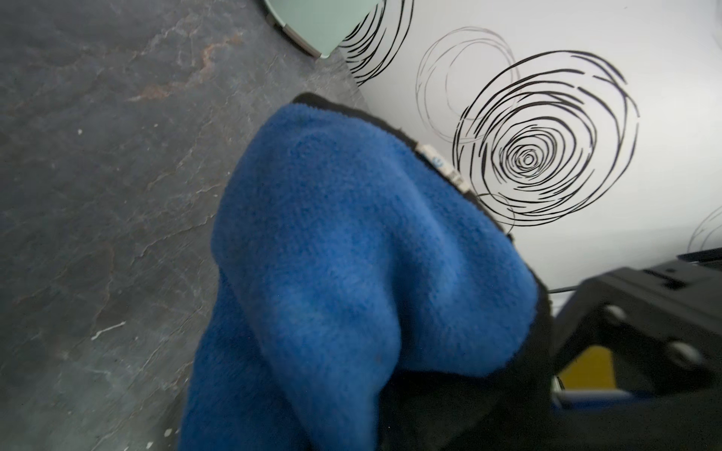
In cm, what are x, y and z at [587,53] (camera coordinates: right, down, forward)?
(39.2, -28.0, 43.2)

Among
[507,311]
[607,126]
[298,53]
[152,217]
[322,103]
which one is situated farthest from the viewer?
[607,126]

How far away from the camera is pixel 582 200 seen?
533 mm

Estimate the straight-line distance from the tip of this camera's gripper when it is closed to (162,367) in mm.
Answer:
151

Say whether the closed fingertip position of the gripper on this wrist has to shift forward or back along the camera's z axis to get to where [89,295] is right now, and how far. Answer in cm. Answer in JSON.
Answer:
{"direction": "forward", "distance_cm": 5.4}

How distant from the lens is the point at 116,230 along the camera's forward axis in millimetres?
168

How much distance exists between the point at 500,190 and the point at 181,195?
61.0 centimetres

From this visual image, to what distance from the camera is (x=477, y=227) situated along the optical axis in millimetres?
75

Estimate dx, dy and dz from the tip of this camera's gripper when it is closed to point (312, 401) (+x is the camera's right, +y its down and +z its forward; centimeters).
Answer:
(-1.1, -1.3, -3.7)

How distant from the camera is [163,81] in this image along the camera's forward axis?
0.728ft

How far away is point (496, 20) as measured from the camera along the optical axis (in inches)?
18.01

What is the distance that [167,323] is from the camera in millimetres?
174

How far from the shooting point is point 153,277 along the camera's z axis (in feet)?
0.576

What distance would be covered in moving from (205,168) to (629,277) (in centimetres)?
28.5

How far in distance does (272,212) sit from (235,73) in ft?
0.975

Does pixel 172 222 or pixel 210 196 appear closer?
pixel 172 222

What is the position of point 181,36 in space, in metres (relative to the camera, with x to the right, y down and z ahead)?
(-0.175, -0.176, 0.248)

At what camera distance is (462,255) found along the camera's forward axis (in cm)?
7.4

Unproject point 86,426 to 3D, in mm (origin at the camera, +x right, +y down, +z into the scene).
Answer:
(-146, 99, 134)

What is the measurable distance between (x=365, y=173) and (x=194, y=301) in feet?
0.610

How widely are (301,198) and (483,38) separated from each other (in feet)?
1.904

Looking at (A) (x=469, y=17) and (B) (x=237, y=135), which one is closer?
(B) (x=237, y=135)

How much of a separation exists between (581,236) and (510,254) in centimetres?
67.2

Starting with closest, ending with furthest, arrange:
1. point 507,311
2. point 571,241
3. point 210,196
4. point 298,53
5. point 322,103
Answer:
point 507,311
point 322,103
point 210,196
point 298,53
point 571,241

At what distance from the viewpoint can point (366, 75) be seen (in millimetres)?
586

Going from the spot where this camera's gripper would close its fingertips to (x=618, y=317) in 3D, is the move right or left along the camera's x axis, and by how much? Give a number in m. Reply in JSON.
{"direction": "right", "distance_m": 0.095}

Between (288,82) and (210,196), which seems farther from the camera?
(288,82)
